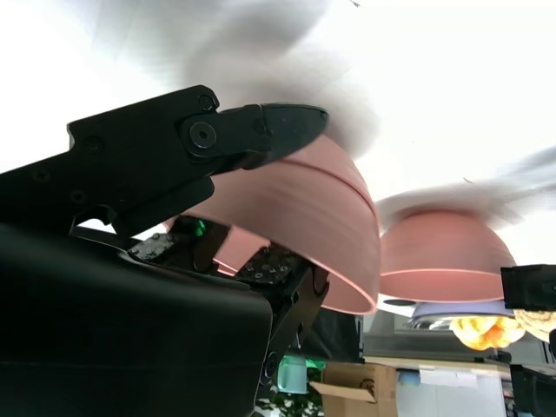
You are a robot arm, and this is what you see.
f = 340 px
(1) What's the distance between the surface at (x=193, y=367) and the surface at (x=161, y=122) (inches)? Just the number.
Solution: 2.2
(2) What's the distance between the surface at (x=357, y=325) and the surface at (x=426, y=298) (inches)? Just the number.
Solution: 29.7
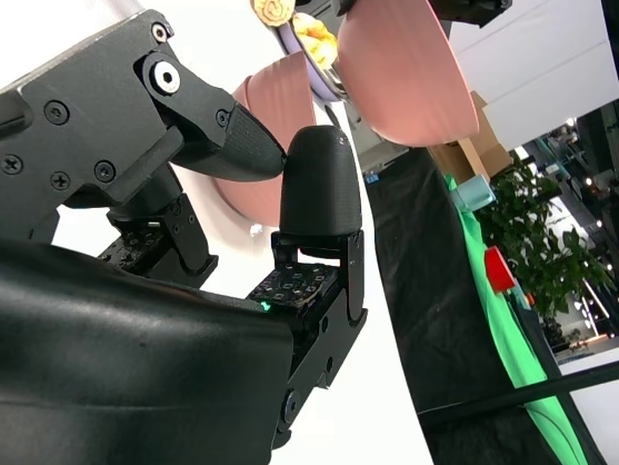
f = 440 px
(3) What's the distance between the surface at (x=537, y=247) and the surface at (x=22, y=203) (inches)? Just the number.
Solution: 149.4
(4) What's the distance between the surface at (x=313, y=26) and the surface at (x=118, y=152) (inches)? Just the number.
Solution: 29.6
